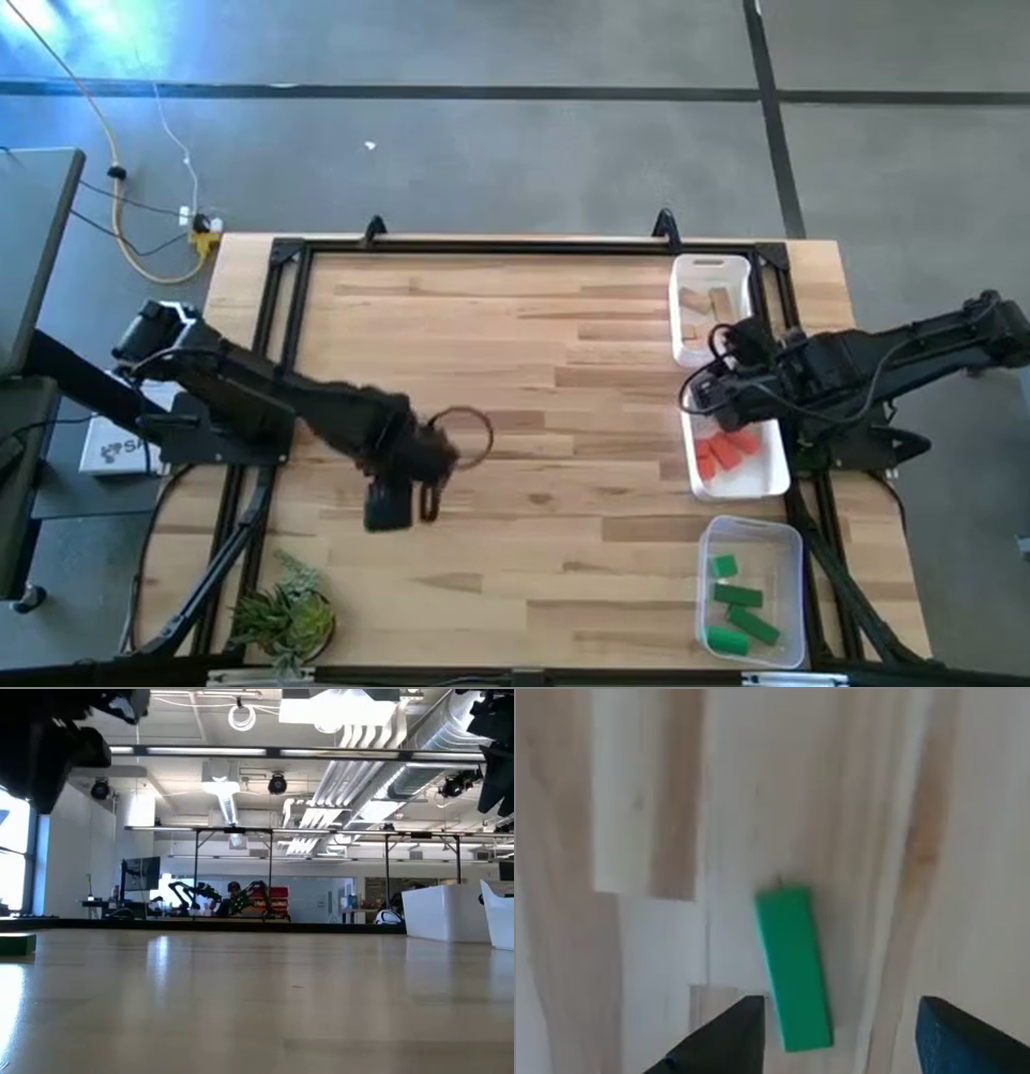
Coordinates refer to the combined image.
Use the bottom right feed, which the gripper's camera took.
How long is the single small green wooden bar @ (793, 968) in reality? Tip to tip, the single small green wooden bar @ (793, 968) measures about 8.0 centimeters.
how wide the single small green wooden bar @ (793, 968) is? The physical width of the single small green wooden bar @ (793, 968) comes out to 2.6 centimeters.
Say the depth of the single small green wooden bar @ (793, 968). Relative to the camera, the single small green wooden bar @ (793, 968) sits at a depth of 22.4 centimeters.
